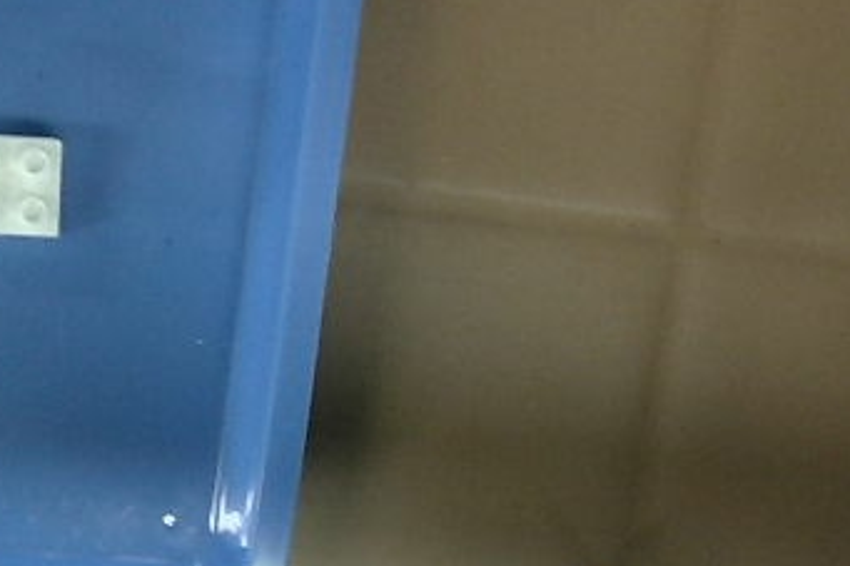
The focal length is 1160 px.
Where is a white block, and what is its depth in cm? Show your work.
Location: (8, 170)
Edges: (8, 235), (12, 135)
Span in pixels = √((12 - 8)² + (235 - 135)²) = 100 px
True span ≈ 3.2 cm
Depth = focal length × true span / span in pixels = 1160 × 3.2 / 100 = 37.1 cm
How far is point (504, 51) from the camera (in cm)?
41.1
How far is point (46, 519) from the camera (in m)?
0.41
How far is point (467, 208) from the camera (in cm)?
41.6
